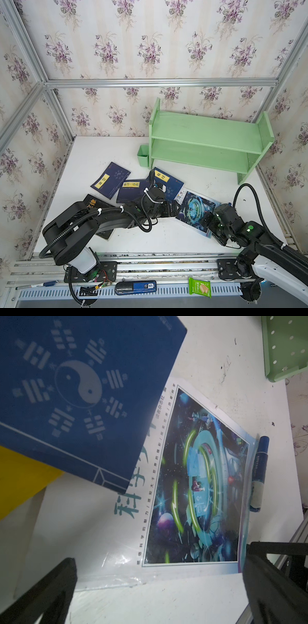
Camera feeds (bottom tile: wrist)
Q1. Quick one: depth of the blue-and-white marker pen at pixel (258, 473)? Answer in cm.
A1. approx. 27.4 cm

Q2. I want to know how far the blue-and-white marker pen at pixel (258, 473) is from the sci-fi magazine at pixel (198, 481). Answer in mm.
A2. approx. 140 mm

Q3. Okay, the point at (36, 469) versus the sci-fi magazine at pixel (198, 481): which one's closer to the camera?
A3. the point at (36, 469)

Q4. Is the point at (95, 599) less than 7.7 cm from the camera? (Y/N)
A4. N

